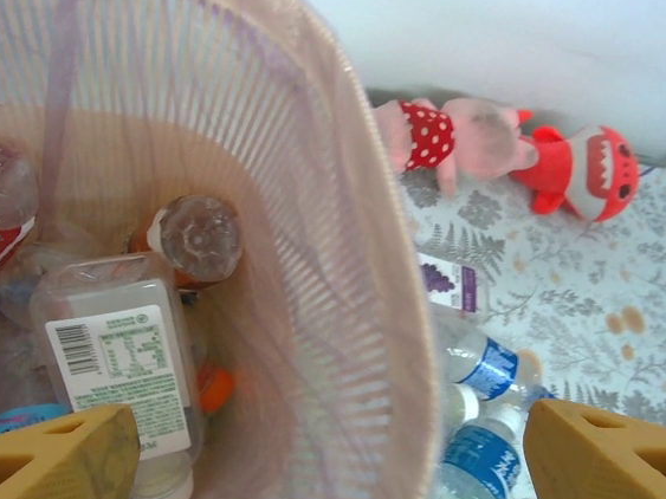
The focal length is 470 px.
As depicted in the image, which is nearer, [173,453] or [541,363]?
[173,453]

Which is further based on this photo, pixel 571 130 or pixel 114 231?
pixel 571 130

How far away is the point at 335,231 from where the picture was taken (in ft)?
0.629

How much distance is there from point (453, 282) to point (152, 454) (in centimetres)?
34.6

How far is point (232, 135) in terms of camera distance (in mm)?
254

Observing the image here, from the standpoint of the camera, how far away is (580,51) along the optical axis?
0.604 meters

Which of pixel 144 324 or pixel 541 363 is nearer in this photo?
pixel 144 324

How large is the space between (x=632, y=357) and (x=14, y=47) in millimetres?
711

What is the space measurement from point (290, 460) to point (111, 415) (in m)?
0.138

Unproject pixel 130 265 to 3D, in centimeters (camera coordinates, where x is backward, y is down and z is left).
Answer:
(-24.1, 0.8, 10.6)

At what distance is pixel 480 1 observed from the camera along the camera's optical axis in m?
0.517

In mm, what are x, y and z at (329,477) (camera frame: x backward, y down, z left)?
(-167, 82, 1)

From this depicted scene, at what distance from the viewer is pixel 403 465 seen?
5.41 inches

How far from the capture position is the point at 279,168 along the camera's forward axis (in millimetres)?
232

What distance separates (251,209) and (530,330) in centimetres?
42.7

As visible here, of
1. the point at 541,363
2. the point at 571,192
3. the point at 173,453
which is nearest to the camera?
the point at 173,453

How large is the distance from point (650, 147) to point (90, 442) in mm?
1016

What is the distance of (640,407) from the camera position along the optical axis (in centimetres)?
58.3

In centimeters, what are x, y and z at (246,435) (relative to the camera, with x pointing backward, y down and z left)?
(-28.0, 11.3, 5.3)

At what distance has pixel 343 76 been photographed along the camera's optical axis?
0.607 ft

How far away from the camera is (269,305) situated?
0.265 m

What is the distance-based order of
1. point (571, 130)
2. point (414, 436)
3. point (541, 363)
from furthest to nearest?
1. point (571, 130)
2. point (541, 363)
3. point (414, 436)

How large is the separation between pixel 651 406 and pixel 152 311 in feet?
2.080
